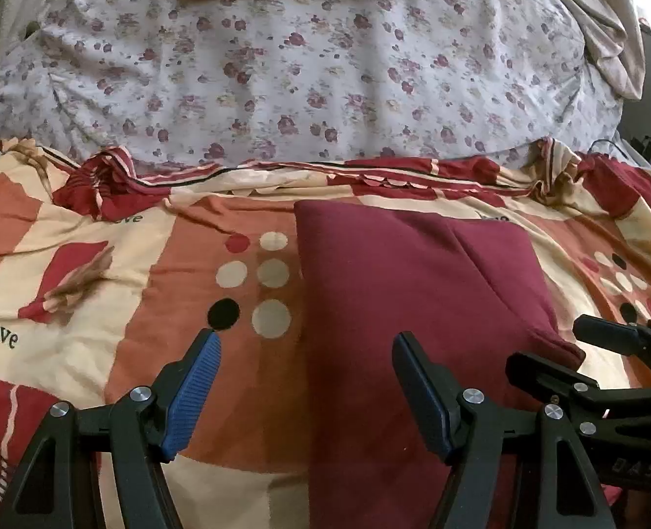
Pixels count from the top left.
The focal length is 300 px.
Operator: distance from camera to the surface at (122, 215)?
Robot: I'd estimate 346mm.
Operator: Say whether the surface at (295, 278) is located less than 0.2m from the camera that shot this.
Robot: No.
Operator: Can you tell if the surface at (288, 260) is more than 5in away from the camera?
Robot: Yes.
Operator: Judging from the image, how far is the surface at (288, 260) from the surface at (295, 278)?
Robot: roughly 27mm
